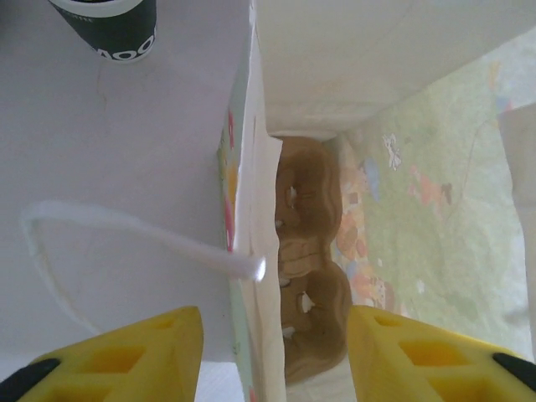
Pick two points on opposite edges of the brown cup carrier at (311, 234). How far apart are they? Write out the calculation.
Real size ≈ 20.9 cm
Edge pixels: (306, 139), (320, 372)
Size in the image = √((320 - 306)² + (372 - 139)²) = 233 px
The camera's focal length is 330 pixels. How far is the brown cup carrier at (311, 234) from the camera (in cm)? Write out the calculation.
Depth = focal length · real size / size in the image = 330 · 20.9 / 233 = 29.6 cm
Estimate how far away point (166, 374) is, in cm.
6.6
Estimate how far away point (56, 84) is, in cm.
29.2
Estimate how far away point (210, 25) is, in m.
0.32
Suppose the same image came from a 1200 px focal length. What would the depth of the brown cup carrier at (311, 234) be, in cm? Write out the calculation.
Depth = focal length · real size / size in the image = 1200 · 20.9 / 233 = 107.6 cm
